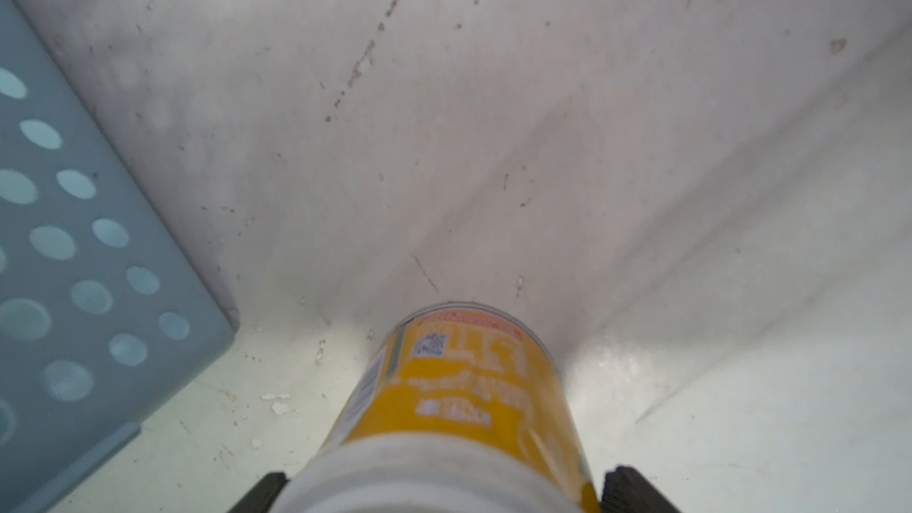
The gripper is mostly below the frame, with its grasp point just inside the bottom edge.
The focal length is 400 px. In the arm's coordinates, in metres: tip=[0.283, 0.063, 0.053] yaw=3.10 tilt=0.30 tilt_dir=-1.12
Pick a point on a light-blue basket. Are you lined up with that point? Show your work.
Light-blue basket: at (68, 211)
Going straight down, the gripper lands at: (466, 396)
Offset right in the image ≈ -0.103 m
Offset up in the image ≈ 0.059 m
Image right, in the arm's axes = (cos(yaw), sin(yaw)) = (cos(3.10), sin(3.10)) = (-0.999, 0.042)
Image up, in the arm's axes = (-sin(yaw), cos(yaw)) = (-0.042, -0.999)
Move = offset right × image right + offset up × image up = -0.103 × (-0.999, 0.042) + 0.059 × (-0.042, -0.999) = (0.100, -0.063) m
Goal = tip + move = (0.283, 0.063) + (0.100, -0.063) = (0.383, 0.000) m
Distance to move = √(0.100² + (-0.063)²) = 0.118 m
Lined up (within 0.02 m)? 0.118 ≥ 0.02, so no
